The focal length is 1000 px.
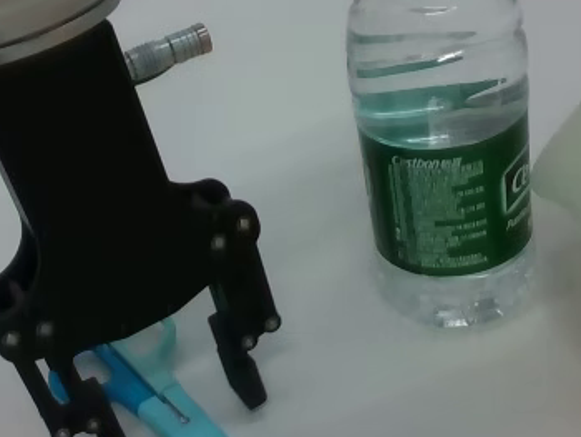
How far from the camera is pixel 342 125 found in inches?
20.59

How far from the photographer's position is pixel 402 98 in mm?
326

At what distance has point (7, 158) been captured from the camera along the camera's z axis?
0.256 metres

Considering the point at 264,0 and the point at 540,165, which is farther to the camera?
the point at 264,0

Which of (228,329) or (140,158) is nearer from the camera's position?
(140,158)

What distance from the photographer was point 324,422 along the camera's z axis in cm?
34.9

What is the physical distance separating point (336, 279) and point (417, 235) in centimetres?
7.1

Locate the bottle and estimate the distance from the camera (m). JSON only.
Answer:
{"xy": [444, 95], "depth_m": 0.323}

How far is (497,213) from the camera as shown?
13.61 inches

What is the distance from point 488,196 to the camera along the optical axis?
341mm

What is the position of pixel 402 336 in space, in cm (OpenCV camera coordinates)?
(4.2, 4.4, 37.9)

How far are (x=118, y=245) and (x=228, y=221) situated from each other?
0.118 ft

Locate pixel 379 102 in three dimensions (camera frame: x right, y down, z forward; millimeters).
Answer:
(29, -38, 331)

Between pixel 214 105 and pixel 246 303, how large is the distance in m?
0.263

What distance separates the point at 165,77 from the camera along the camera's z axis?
0.609 m

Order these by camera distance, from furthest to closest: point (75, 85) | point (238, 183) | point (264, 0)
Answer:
point (264, 0)
point (238, 183)
point (75, 85)

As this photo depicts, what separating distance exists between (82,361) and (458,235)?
157 mm

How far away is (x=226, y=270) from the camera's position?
1.015 feet
